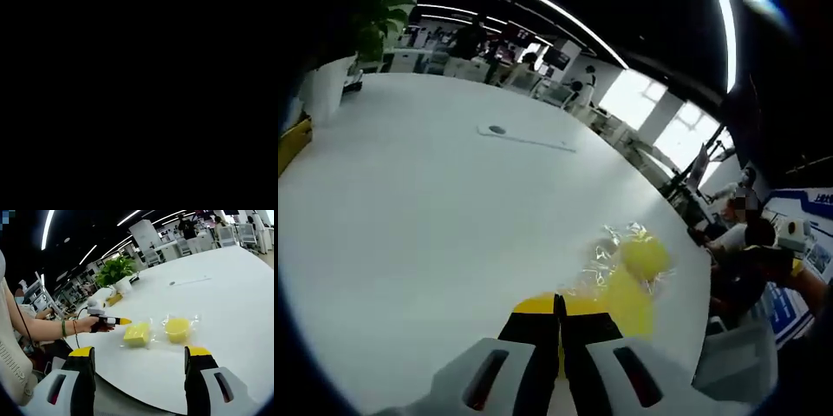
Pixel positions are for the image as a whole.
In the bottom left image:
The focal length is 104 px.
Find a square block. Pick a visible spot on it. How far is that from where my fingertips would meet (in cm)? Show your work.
Where the fingertips would meet: at (147, 345), depth ≈ 12.8 cm
Square block: at (136, 334), depth ≈ 35.4 cm
Forward = object depth − fingertip depth = 35.4 − 12.8 = 22.6 cm
Right of the fingertips ≈ -2.1 cm
Down from the fingertips ≈ 5.7 cm
Distance = √(forward² + right² + down²) = √(22.6² + (-2.1)² + 5.7²) = 23.4 cm
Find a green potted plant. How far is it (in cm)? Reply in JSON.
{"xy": [115, 271], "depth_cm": 79.4}
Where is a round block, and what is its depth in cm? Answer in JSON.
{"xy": [177, 329], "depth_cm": 28.2}
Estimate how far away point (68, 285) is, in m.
4.579
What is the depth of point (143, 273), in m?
1.209
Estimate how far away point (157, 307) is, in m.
0.499
